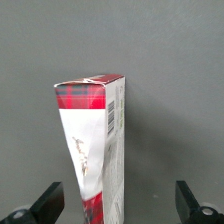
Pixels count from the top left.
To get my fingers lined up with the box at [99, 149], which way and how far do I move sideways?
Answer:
About 1.6 cm left.
